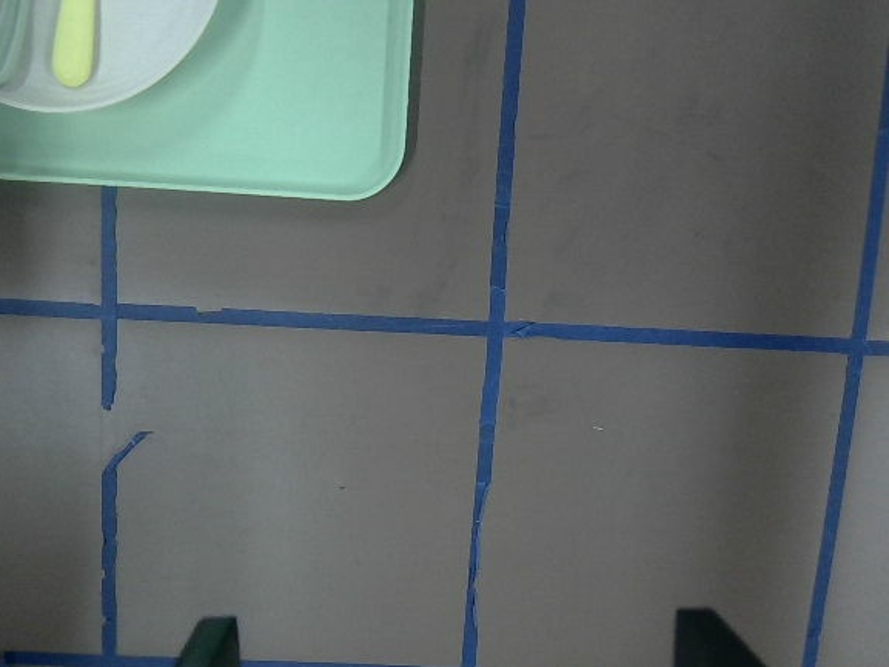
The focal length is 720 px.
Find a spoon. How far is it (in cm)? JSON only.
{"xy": [76, 31], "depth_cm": 41.6}
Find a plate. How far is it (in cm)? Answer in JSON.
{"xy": [144, 34], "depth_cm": 42.1}
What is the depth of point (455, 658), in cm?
48.2
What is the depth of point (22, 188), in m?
0.436
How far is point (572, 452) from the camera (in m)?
0.465
